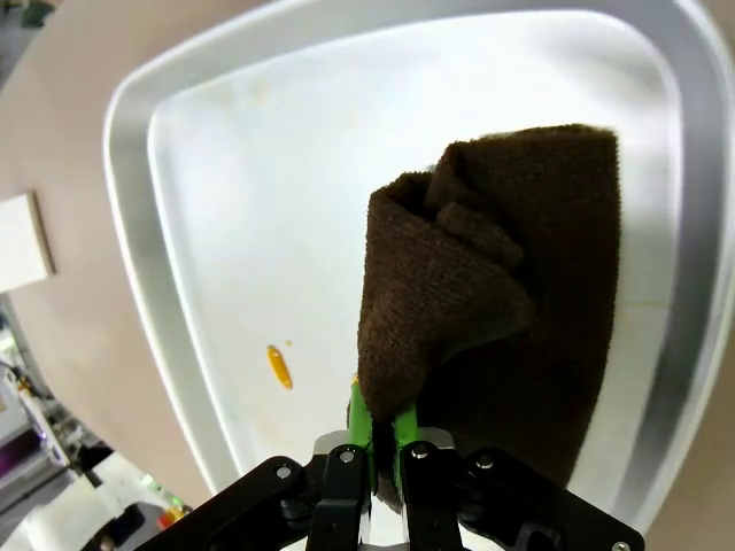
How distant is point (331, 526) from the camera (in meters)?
0.075

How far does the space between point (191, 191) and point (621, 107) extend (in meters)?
0.211

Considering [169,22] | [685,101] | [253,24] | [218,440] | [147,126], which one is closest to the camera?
[685,101]

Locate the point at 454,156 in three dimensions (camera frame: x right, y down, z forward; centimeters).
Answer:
(2.6, -3.8, 12.1)

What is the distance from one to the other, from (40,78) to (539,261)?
45.7 cm

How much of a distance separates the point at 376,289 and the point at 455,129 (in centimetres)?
6.4

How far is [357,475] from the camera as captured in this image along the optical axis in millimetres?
92

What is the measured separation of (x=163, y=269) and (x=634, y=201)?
0.835 ft

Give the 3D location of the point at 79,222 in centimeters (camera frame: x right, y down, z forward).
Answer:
(-26.5, -5.7, 32.1)

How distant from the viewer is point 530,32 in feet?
0.365

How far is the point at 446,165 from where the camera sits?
0.120 metres

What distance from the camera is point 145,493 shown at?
0.731 metres

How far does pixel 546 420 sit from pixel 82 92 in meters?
0.371

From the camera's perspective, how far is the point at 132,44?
205 millimetres

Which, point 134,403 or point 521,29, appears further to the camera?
point 134,403

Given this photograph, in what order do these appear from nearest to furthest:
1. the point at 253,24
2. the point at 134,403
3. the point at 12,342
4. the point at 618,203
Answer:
the point at 618,203, the point at 253,24, the point at 134,403, the point at 12,342

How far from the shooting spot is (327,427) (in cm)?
23.5

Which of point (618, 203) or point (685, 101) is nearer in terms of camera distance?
point (685, 101)

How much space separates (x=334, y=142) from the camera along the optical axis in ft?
0.536

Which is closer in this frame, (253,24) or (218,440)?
(253,24)

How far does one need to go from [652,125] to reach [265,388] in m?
0.241

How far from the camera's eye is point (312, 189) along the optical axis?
0.584ft

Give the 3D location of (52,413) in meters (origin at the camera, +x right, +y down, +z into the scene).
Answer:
(-1.729, 0.713, 1.758)
